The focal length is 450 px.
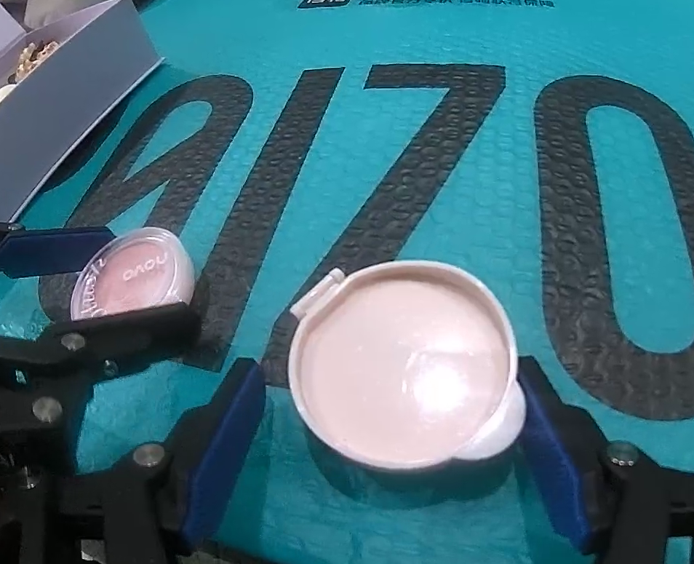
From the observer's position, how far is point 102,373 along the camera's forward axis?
0.346 ft

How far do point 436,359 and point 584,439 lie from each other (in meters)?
0.042

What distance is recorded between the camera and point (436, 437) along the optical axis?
0.320 feet

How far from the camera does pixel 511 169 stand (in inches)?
6.40

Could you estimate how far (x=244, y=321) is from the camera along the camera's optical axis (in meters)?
0.149

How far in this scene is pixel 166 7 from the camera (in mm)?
363

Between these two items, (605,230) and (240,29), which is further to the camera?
(240,29)

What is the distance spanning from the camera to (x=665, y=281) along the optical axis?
0.123 metres

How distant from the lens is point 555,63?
0.196 meters

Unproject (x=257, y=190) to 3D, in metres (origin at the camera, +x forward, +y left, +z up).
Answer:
(0.184, 0.038, 0.038)

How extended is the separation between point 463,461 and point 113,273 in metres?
0.141

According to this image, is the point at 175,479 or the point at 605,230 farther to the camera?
the point at 605,230

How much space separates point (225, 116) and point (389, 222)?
12.2 cm

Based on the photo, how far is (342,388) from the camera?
10.8cm

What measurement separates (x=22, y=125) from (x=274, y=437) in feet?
0.726

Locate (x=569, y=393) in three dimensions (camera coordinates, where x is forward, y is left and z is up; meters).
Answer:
(0.112, -0.061, -0.032)

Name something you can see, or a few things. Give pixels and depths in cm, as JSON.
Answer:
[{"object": "pale pink compact", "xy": [403, 377], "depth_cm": 10.7}]

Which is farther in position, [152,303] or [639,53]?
[639,53]
